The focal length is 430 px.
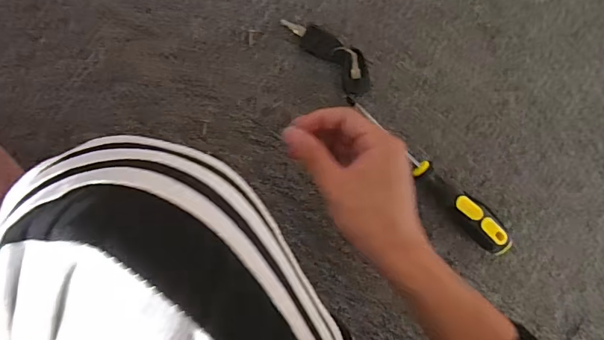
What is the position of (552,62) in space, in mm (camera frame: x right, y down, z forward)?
(255, -111, 468)

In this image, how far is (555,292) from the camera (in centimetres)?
46.5

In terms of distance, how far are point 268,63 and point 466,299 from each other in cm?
25.2

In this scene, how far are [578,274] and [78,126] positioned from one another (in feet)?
1.665

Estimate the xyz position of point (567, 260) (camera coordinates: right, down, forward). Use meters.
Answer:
(0.267, 0.091, 0.469)

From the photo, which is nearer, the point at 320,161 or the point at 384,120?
the point at 320,161

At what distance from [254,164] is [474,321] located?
212 mm

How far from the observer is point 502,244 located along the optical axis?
41.3 centimetres

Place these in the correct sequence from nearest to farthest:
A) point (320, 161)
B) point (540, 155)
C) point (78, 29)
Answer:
1. point (320, 161)
2. point (78, 29)
3. point (540, 155)

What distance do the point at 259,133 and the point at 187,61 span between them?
0.304 ft

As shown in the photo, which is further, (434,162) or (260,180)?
(434,162)

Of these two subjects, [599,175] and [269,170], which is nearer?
[269,170]

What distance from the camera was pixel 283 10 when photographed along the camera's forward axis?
0.399 metres

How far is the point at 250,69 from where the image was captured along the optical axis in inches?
15.49

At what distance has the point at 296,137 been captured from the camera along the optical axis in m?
0.313

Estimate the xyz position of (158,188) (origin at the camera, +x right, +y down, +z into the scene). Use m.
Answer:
(-0.057, 0.007, 0.163)

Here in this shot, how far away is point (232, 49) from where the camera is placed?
1.273 ft

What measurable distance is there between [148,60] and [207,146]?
0.094m

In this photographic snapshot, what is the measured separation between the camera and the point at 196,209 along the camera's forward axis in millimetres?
167

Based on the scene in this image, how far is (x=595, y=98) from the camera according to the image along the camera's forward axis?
0.479 meters

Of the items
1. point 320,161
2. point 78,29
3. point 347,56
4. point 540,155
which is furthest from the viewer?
point 540,155

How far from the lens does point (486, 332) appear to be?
0.286m

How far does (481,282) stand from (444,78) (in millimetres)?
203
